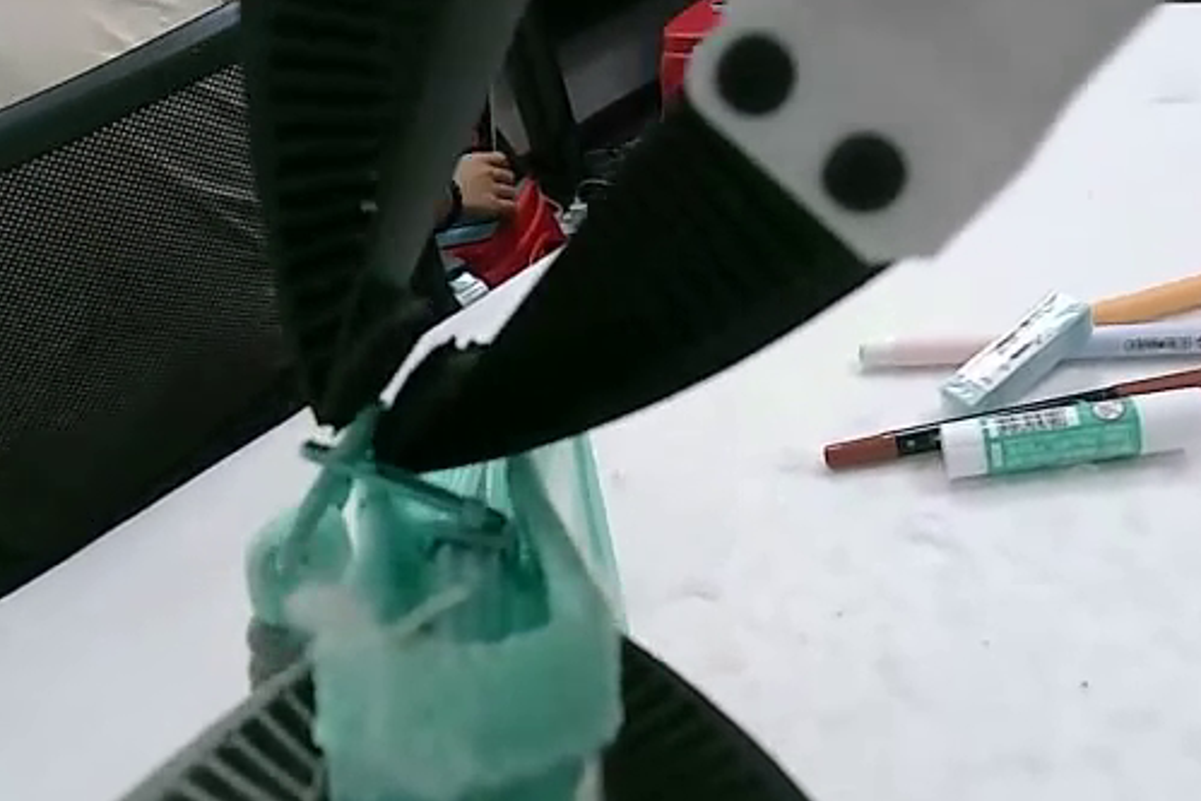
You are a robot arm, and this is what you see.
Query: open gripper how much for the eraser seen at x=1052, y=333?
Result: About 22 mm.
Query: What is the direct line distance between the green label seen at x=1089, y=431 and the eraser seen at x=1052, y=333?
Result: About 52 mm.
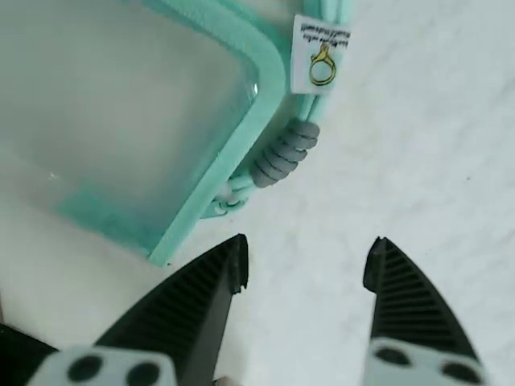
Query: open gripper how much for the small white tag?
Result: About 21 mm.
